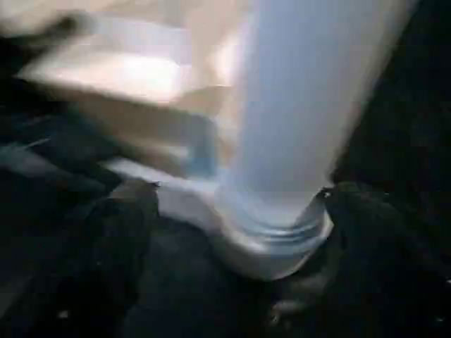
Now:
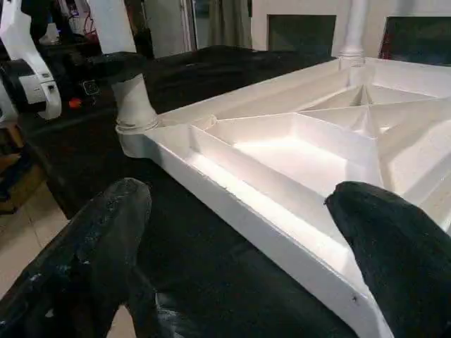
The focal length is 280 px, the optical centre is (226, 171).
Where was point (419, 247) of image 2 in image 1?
on the gripper
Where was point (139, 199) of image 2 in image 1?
on the gripper
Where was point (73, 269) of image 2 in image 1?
on the gripper
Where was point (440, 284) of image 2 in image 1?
on the gripper
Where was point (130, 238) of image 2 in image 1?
on the gripper
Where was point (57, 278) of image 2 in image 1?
on the gripper
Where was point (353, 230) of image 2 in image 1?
on the gripper
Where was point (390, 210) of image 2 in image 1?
on the gripper
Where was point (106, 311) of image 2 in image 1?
on the gripper
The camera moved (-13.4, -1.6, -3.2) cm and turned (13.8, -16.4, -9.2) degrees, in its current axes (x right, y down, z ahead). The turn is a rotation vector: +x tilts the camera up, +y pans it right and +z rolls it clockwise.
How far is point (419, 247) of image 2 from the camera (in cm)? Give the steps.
In image 1: it moves with the camera, so can't triangulate
Estimated depth: about 6.5 cm
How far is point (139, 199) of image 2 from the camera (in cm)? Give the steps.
In image 1: it moves with the camera, so can't triangulate
Estimated depth: about 8.7 cm
